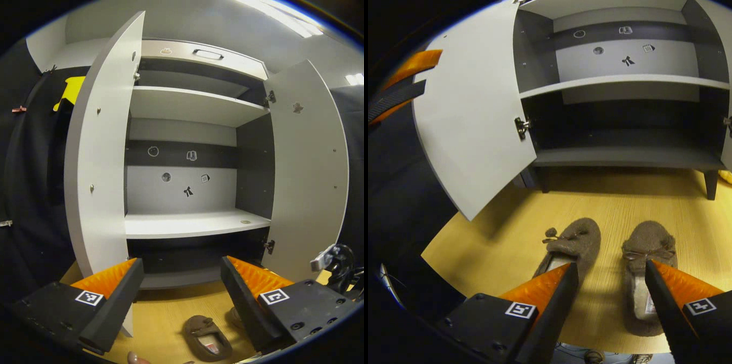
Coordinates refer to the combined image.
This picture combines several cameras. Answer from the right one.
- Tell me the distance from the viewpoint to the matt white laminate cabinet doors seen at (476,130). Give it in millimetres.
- That's 294 millimetres.
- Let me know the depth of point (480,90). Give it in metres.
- 0.278 metres or so.
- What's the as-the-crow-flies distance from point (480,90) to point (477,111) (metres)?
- I'd say 0.050 metres.
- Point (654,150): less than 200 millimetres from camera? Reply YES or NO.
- NO
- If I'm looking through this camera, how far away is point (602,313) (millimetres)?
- Somewhere near 181 millimetres.
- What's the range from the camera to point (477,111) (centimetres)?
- Estimated at 28.7 centimetres.
